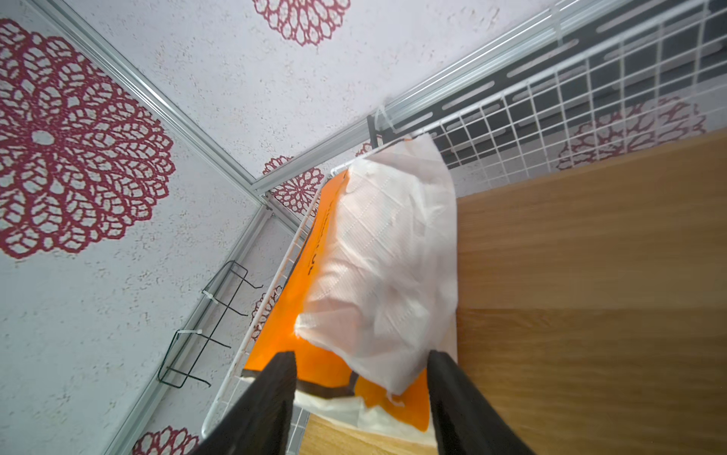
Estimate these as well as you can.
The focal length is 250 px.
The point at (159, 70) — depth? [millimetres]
Looks like 517 mm.
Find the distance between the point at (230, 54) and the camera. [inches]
Its depth is about 17.9 in.
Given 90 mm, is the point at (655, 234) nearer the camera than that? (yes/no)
no
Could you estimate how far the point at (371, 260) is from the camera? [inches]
4.9 in or so.
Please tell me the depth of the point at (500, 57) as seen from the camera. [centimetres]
Maybe 33.3 cm.
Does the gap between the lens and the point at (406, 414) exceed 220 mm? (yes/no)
no
